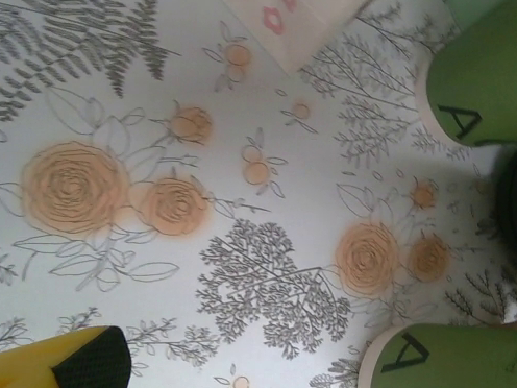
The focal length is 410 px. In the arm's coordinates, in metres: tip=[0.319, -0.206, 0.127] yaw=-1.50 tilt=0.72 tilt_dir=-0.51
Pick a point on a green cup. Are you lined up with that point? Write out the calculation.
Green cup: pixel (437, 384)
Going straight down, the gripper lands at: (223, 295)
Offset right in the image ≈ 0.071 m
Offset up in the image ≈ -0.033 m
Image right, in the arm's axes = (cos(yaw), sin(yaw)) = (cos(-1.50), sin(-1.50)) = (0.071, -0.997)
Image up, in the arm's axes = (-sin(yaw), cos(yaw)) = (0.997, 0.071)
Move = offset right × image right + offset up × image up = 0.071 × (0.071, -0.997) + (-0.033) × (0.997, 0.071) = (-0.028, -0.073) m
Target = tip + move = (0.319, -0.206) + (-0.028, -0.073) = (0.291, -0.279) m
Distance to move = √((-0.028)² + (-0.073)²) = 0.078 m
Lined up (within 0.02 m)? 0.078 ≥ 0.02, so no
